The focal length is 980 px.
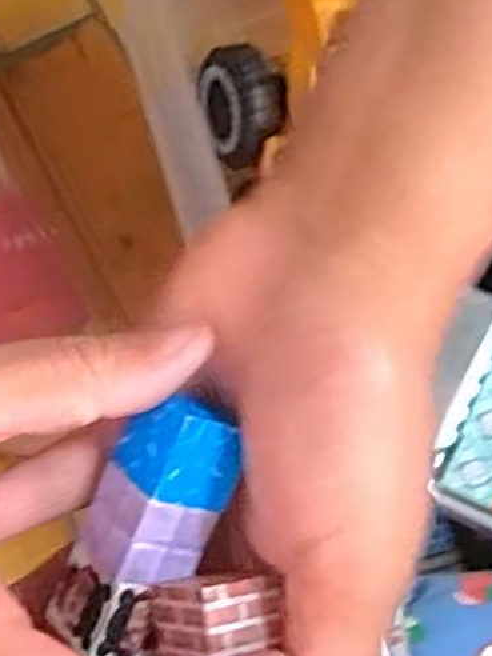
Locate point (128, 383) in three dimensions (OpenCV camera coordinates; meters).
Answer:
(-0.025, 0.012, 0.207)

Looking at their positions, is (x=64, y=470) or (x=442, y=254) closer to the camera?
(x=442, y=254)

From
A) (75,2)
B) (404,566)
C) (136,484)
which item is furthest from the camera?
(75,2)

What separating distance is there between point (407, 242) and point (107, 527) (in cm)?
9.0

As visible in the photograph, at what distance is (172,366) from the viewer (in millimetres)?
210

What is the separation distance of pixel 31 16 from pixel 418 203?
478 mm

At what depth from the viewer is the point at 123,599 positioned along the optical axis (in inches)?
8.33

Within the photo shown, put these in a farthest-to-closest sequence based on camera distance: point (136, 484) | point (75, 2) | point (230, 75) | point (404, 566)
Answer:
point (75, 2)
point (230, 75)
point (136, 484)
point (404, 566)

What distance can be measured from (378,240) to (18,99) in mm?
445

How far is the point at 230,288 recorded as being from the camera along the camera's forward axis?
0.707 feet

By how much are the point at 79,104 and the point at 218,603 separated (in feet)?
1.480

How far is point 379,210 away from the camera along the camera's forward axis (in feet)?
0.658

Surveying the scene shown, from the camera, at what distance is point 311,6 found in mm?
348

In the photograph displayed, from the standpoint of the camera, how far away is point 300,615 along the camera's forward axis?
19.9cm

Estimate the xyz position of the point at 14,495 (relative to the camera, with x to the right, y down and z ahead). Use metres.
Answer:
(-0.054, 0.039, 0.223)

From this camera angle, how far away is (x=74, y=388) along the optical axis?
204 mm

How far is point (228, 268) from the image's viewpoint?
8.57 inches

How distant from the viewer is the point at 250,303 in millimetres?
210

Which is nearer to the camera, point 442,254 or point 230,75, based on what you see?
point 442,254

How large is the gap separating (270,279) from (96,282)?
36.5 centimetres

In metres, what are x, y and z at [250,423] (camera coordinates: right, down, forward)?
(0.001, 0.020, 0.209)

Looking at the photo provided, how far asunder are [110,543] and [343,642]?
56 mm

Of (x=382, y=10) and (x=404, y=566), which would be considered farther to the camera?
(x=382, y=10)
